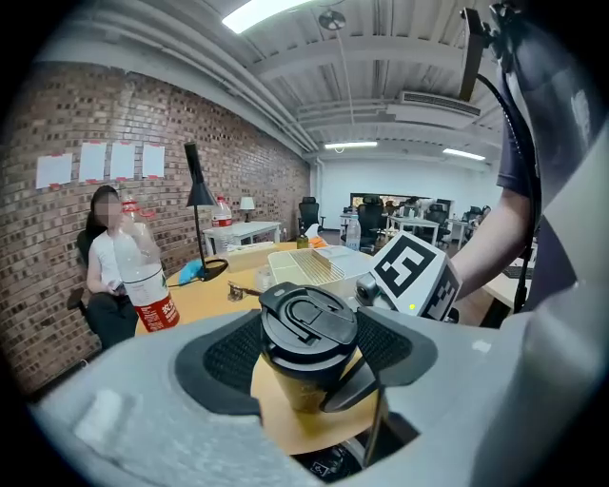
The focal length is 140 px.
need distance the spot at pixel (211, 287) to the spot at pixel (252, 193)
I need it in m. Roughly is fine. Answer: About 2.02 m.
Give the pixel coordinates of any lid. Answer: (309, 318)
